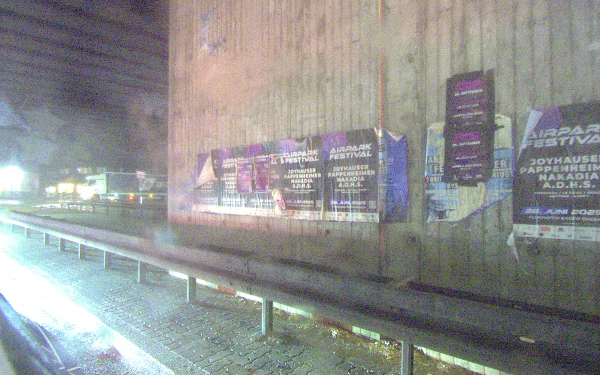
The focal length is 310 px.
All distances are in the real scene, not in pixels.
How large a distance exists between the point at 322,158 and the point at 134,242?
7.12 meters

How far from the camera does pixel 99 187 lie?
43.7 metres

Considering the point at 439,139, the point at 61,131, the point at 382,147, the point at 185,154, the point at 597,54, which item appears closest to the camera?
the point at 597,54

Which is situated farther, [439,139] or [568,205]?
[439,139]

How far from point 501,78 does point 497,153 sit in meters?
0.50

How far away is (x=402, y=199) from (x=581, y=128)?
1.23 meters

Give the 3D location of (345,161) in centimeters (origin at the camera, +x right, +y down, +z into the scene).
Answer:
(47, -23, 295)

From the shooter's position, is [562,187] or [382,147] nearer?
[562,187]

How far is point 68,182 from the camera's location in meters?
58.5

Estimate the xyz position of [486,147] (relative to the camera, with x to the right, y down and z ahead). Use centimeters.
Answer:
(137, -28, 224)

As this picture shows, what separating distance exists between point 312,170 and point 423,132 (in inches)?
45.1

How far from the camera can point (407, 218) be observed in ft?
8.50

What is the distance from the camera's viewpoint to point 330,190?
305 cm

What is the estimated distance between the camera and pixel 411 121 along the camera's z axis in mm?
2632

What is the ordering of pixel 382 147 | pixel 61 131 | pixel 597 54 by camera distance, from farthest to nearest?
pixel 61 131 > pixel 382 147 > pixel 597 54

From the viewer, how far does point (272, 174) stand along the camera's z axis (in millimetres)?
3591

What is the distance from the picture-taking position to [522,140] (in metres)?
2.11

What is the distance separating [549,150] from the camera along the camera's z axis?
2.02 m

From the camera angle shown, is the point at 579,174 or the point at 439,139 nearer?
the point at 579,174

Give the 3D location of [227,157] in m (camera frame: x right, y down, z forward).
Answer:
(-0.88, -0.37, 4.09)

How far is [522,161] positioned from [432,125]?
0.65 meters

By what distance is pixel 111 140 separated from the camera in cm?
2103

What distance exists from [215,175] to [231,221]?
68cm
